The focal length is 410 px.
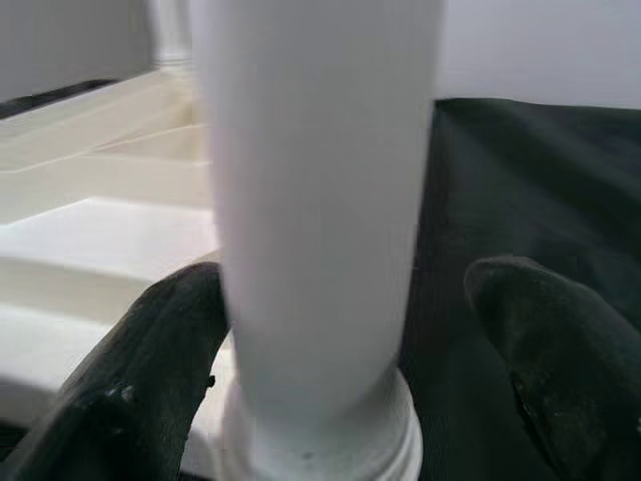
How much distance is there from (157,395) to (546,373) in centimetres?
6.5

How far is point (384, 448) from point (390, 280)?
43mm

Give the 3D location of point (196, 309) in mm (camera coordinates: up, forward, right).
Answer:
(-14, 75, -23)

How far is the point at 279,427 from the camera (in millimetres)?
88

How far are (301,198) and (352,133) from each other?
13 millimetres

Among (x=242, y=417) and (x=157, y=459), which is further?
(x=242, y=417)

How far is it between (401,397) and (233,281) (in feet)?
0.17

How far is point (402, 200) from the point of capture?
2.58 inches

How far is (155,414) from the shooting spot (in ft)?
0.20

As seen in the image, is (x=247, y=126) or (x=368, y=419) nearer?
(x=247, y=126)

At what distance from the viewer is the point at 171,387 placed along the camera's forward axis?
0.07m

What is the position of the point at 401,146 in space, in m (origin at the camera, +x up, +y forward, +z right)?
(0.014, 0.061, 0.012)

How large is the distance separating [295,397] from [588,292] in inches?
2.35

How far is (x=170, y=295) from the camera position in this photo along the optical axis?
7.5 centimetres

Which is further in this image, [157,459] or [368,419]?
[368,419]

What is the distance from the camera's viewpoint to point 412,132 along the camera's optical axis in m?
0.06

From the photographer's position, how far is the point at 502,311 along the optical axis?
0.09 meters

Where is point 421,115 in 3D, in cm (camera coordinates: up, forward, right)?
(1.9, 6.5, 1.6)

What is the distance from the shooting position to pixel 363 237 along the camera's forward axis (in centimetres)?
6.8

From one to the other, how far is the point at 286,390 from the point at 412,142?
0.06m

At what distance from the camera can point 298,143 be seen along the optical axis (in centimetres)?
6.2
